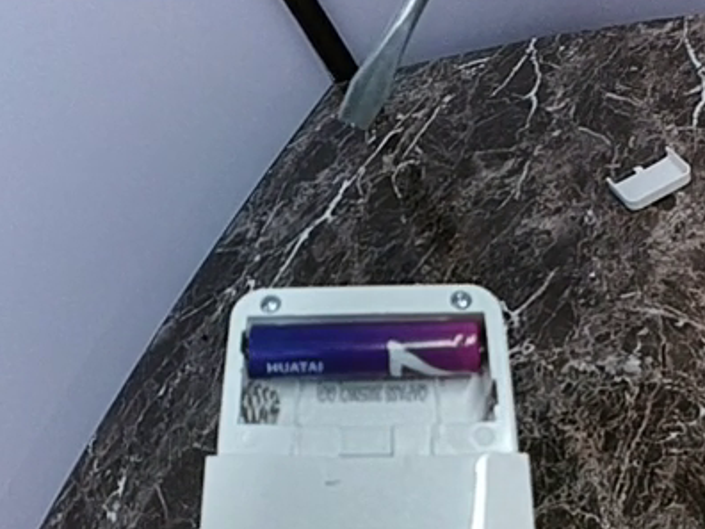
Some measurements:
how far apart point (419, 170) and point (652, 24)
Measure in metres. 0.299 meters
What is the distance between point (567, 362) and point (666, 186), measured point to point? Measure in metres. 0.150 meters
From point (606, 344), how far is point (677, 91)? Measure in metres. 0.266 meters
